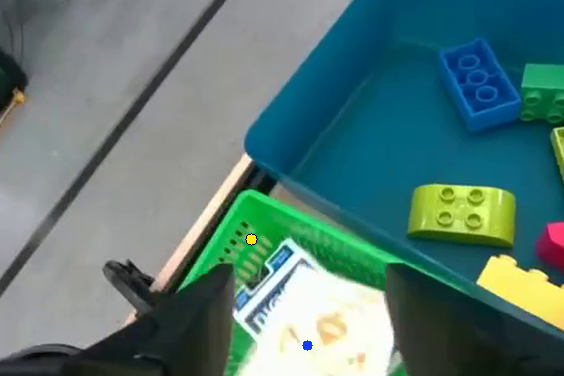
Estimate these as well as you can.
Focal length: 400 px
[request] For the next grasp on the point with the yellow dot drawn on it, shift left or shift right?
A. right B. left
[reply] B
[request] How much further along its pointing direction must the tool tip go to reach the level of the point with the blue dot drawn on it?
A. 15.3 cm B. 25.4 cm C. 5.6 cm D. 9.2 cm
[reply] D
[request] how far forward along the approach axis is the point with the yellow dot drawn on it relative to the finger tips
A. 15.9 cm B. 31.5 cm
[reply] A
